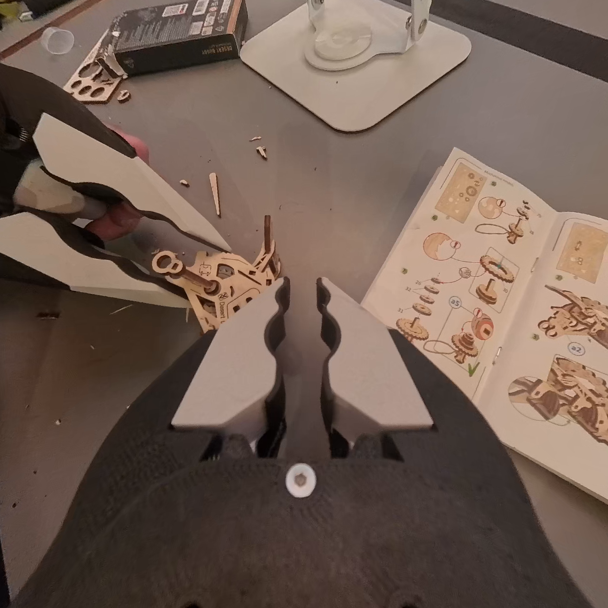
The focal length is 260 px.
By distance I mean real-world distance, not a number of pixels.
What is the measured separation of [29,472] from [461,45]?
52.1 cm

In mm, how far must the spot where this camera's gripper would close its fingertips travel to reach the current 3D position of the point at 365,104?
213

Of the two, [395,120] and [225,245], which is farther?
[395,120]

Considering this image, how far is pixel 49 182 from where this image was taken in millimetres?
141

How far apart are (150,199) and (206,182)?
13.9 cm

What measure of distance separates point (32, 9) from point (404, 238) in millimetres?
763

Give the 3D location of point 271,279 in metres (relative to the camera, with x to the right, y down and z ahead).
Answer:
(-0.019, -0.015, 0.151)

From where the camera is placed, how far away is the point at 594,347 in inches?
5.69

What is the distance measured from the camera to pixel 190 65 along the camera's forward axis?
12.79 inches

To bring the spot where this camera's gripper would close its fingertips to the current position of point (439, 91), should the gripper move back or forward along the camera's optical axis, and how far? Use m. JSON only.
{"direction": "forward", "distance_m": 0.091}

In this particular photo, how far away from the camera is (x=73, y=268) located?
5.22 inches

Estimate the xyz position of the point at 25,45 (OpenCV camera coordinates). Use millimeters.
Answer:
(-465, -432, 426)

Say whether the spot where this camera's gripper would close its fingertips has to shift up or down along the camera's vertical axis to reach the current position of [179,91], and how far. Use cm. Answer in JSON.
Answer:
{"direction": "up", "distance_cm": 24.6}

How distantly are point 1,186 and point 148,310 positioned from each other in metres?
0.109

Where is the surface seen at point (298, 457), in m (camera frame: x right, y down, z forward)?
(-0.004, 0.095, 0.158)

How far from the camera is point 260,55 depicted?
0.306m

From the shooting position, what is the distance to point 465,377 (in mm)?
151

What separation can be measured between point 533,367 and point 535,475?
0.186 feet

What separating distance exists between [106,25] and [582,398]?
72.8 centimetres

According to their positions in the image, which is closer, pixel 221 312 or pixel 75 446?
pixel 221 312

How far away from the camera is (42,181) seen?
0.140m

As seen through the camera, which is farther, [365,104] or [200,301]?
[365,104]

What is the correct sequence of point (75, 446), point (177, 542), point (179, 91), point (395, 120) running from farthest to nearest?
point (179, 91)
point (395, 120)
point (75, 446)
point (177, 542)

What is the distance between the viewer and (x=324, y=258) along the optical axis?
0.667ft

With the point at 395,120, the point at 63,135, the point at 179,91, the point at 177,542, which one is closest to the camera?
the point at 177,542

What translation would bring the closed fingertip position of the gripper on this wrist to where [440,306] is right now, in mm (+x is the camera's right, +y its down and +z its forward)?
(84, 16, 5)

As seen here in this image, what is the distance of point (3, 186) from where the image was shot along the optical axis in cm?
12.7
